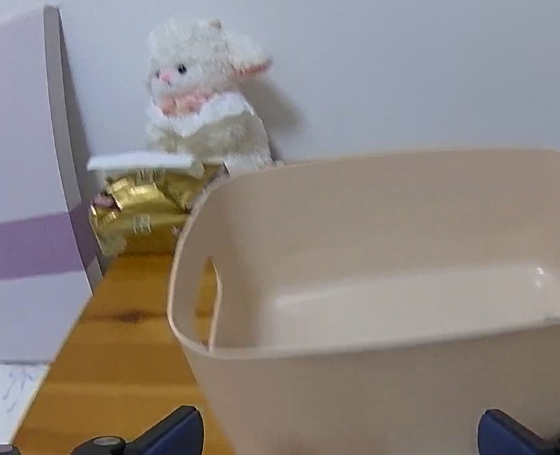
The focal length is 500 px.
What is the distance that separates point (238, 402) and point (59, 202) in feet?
1.77

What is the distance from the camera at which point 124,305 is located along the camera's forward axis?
449mm

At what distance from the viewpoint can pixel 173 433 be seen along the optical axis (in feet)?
0.39

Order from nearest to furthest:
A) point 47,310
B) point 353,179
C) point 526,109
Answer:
point 353,179
point 526,109
point 47,310

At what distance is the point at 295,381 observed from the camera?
0.659ft

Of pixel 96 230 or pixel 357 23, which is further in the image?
pixel 357 23

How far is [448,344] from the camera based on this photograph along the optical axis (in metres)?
0.19

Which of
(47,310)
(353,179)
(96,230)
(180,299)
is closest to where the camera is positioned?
(180,299)

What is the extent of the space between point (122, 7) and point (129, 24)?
2.8 centimetres

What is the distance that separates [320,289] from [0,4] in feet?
2.12

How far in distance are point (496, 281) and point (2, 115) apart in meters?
0.67

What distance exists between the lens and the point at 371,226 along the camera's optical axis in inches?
15.29

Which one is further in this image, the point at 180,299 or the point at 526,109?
the point at 526,109

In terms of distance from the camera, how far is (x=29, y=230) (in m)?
0.67

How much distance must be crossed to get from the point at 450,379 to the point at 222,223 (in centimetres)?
20.8

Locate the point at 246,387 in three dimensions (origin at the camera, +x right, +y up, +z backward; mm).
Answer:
(-16, -68, -206)

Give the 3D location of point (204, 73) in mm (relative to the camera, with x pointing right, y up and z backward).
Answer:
(-89, 177, -549)

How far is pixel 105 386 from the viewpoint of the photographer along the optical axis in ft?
1.17

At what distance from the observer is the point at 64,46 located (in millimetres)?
645

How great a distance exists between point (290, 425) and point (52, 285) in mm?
596

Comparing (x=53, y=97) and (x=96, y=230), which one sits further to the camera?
(x=53, y=97)

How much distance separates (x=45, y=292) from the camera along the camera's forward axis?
707mm

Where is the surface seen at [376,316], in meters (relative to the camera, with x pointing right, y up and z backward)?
(0.075, -0.069, -0.379)
